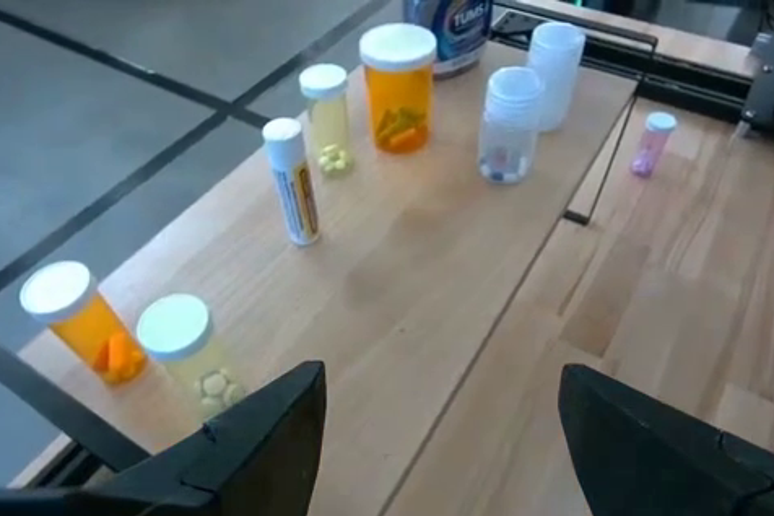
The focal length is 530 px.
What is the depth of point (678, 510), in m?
0.070
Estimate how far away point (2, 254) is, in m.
1.626
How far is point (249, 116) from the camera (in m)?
2.021
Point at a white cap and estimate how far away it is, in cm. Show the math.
Position in the image: (395, 46)
Edges: (360, 47), (436, 47)
Span in the image = 436 - 360 = 76 px
Physical span ≈ 4.4 cm
Depth = focal length * physical span / span in the image = 530 * 4.4 / 76 = 30.7 cm
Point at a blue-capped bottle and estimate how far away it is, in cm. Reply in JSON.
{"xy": [464, 39], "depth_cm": 38.3}
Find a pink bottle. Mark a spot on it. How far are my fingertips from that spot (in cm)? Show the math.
Where the fingertips would meet: pixel (453, 389), depth ≈ 11.0 cm
Pink bottle: pixel (659, 127), depth ≈ 50.5 cm
Ahead = object depth - fingertip depth = 50.5 - 11.0 = 39.5 cm
Right of the fingertips ≈ 23.6 cm
Down from the fingertips ≈ -18.2 cm
Straight-line distance = sqrt(ahead^2 + right^2 + down^2) = sqrt(39.5^2 + 23.6^2 + (-18.2)^2) = 49.5 cm
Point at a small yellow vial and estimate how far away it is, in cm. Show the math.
Position in the image: (324, 78)
Edges: (322, 63), (330, 175)
Span in the image = sqrt((330 - 322)^2 + (175 - 63)^2) = 112 px
Physical span ≈ 6.7 cm
Depth = focal length * physical span / span in the image = 530 * 6.7 / 112 = 31.7 cm
